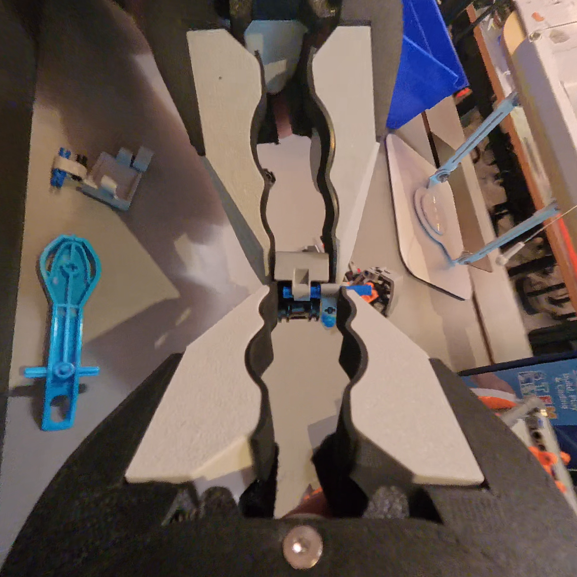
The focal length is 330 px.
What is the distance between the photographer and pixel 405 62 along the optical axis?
14.53 inches

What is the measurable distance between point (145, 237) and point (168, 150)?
75mm

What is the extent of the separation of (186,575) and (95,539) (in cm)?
1.9

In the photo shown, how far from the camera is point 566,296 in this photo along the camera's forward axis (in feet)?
11.317

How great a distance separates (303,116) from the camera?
0.536ft

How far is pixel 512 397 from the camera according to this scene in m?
0.229

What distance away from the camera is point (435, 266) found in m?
0.435

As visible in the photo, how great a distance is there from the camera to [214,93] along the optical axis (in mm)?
134

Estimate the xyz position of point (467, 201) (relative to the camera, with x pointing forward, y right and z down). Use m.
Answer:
(0.602, 0.327, -0.155)

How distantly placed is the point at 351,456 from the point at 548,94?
419 mm

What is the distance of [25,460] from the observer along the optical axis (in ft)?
0.482

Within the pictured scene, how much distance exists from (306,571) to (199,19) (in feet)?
0.533

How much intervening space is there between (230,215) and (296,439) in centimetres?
16.3

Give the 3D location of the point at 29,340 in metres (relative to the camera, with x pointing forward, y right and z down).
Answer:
(0.164, -0.123, 0.026)

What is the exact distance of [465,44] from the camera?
207.5cm

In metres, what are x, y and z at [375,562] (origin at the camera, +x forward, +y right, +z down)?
(0.044, 0.013, 0.039)

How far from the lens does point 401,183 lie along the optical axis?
455 mm

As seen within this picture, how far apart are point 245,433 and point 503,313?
592 mm
